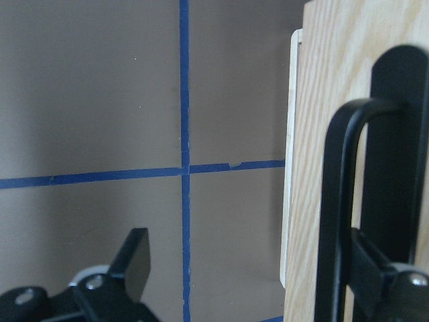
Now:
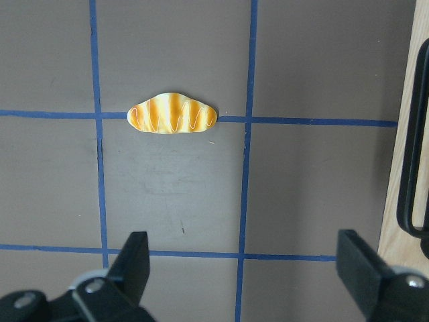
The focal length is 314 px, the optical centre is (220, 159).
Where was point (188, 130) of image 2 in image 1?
out of view
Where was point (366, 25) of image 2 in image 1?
[113, 33]
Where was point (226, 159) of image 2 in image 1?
out of view
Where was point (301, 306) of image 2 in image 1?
out of view
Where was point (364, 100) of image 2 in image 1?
[129, 142]
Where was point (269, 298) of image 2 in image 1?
out of view
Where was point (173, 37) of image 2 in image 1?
out of view
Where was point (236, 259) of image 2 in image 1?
out of view
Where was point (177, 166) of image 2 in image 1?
out of view
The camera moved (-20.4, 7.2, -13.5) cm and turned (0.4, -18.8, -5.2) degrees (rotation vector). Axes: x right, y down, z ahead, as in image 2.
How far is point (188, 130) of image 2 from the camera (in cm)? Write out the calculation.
Match in image 1: out of view, so can't triangulate
Estimated depth: about 47.2 cm
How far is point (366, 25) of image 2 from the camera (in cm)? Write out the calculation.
Match in image 1: (113, 33)
Lens distortion: small
Corrected for the turn = (113, 33) rotated by (-0.4, 18.8, 5.2) degrees = (231, 37)
Disparity in x = 231 - 366 = -135 px
Pixels from centre = 231 - 220 = 11 px
Depth = (focal length * move right - pixels from centre * move ahead) / disparity = (314 * (-20.4) - 11 * (-13.5)) / (-135) = (-6405.6 - (-148.5)) / (-135) = -6257.1 / (-135) = 46.3 cm
